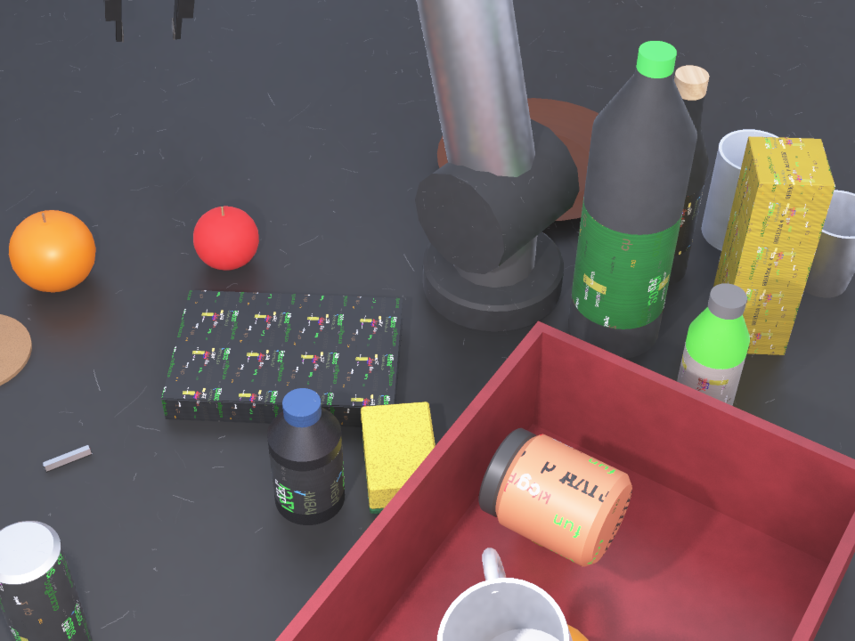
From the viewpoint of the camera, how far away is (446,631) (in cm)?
81.2

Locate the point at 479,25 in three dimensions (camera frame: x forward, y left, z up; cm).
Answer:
(105.1, -4.3, 24.6)

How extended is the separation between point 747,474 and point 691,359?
0.370 feet

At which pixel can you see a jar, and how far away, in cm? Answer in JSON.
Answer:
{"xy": [555, 496], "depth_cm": 92.5}

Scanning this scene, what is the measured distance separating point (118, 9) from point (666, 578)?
827mm

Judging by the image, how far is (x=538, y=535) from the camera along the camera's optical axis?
0.940 metres

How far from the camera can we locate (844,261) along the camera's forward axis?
1.218 metres

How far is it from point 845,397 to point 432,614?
0.449m

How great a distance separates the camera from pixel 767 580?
102.0cm

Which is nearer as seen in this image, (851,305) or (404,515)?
(404,515)

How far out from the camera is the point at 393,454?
106.7 cm

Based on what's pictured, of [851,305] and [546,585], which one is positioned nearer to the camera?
[546,585]

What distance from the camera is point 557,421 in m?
1.115

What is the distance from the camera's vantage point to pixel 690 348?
1074mm

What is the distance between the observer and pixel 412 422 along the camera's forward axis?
1.093 m

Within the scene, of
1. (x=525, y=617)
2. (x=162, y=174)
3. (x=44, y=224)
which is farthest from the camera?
(x=162, y=174)

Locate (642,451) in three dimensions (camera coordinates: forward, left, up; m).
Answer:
(1.076, -0.183, -0.112)

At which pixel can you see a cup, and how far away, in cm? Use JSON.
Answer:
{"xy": [834, 249], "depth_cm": 120.7}

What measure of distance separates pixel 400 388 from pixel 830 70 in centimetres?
74.4
